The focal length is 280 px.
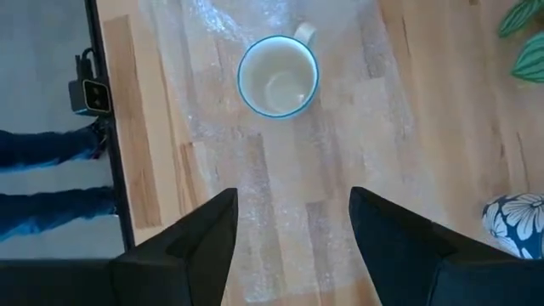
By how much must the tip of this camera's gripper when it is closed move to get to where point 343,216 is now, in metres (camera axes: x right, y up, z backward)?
(0.088, -0.066, -0.271)

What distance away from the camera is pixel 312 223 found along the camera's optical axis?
38.6 centimetres

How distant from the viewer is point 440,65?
36.1cm

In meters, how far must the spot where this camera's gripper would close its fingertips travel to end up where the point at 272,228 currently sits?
0.298

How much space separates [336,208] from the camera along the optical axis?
38.1 cm

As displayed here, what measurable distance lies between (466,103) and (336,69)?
0.571ft

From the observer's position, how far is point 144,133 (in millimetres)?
421

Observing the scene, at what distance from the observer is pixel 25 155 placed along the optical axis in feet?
3.081

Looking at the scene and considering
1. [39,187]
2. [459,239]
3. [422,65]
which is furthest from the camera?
[39,187]

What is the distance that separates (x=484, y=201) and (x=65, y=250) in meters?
1.620

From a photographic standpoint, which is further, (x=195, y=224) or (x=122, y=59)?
(x=122, y=59)

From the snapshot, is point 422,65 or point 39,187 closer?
point 422,65

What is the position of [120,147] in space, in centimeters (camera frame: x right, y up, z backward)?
(-23.6, 1.1, -42.7)

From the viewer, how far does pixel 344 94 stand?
1.243ft

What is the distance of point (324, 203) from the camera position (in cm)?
38.4

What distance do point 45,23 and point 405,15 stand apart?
1.742m

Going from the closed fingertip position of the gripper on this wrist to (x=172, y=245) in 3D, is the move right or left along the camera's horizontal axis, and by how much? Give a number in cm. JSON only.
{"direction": "left", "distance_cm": 3.3}

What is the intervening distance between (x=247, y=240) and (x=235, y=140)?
5.75 inches

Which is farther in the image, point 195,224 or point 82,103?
point 82,103

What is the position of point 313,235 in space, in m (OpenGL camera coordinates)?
(0.058, -0.113, -0.386)

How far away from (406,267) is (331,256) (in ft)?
1.099

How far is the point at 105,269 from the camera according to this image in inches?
1.33

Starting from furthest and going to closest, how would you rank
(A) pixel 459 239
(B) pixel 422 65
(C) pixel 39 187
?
(C) pixel 39 187 → (B) pixel 422 65 → (A) pixel 459 239

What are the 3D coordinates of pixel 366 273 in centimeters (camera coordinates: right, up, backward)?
(13.0, -16.2, -37.6)

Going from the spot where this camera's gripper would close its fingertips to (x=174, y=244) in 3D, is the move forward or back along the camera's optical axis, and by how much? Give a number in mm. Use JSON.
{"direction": "back", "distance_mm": 47}

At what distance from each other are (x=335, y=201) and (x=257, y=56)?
0.216m

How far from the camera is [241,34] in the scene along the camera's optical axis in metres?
0.399
